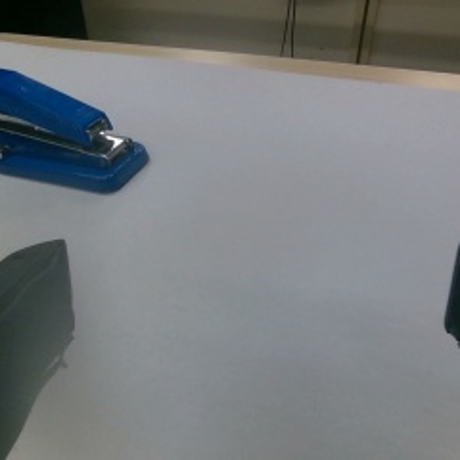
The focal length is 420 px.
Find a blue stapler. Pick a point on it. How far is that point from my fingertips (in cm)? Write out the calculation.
Where the fingertips would meet: pixel (252, 253), depth ~ 11.2 cm
Blue stapler: pixel (41, 138), depth ~ 26.7 cm
Forward = object depth - fingertip depth = 26.7 - 11.2 = 15.5 cm
Right of the fingertips ~ -12.4 cm
Down from the fingertips ~ -6.5 cm
Straight-line distance = sqrt(forward**2 + right**2 + down**2) = sqrt(15.5**2 + (-12.4)**2 + (-6.5)**2) = 20.9 cm
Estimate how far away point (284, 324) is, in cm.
17.6
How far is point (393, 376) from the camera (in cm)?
15.6
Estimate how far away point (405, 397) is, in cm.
14.9
